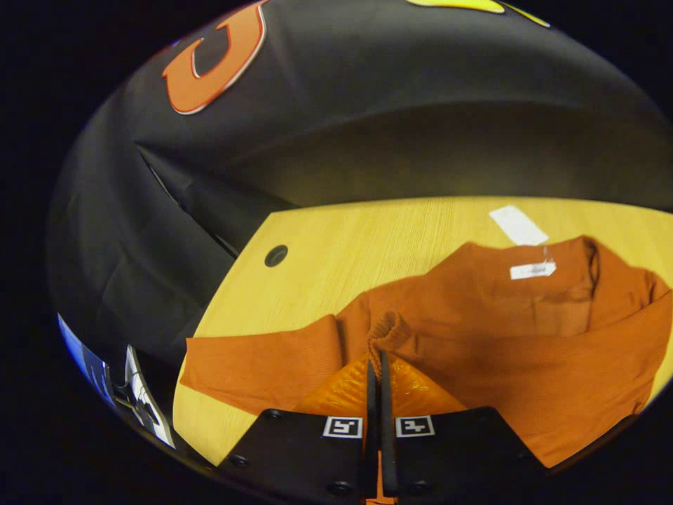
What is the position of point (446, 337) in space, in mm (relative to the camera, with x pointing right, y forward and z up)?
(106, 189, -96)

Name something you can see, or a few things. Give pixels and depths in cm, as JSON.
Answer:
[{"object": "table", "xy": [362, 238], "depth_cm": 35.6}]

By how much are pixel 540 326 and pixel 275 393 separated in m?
0.32

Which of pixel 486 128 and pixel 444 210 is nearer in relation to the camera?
pixel 486 128

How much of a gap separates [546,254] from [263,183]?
50.2 centimetres

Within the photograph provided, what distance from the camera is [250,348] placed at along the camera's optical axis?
29.1 cm

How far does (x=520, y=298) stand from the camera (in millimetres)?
175

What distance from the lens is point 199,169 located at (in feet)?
1.35

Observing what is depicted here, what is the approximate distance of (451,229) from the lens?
0.959 ft

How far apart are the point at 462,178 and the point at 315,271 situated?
0.28 meters

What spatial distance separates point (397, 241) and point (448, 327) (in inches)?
6.46

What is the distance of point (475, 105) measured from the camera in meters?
0.16

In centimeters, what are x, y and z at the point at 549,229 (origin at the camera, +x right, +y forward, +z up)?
(28.7, 20.4, 4.0)

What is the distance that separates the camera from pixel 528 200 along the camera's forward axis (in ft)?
0.82

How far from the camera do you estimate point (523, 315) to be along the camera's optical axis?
162 millimetres

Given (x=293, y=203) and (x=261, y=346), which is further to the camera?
(x=293, y=203)

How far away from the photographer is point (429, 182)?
1.030 ft

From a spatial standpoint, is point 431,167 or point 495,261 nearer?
point 495,261
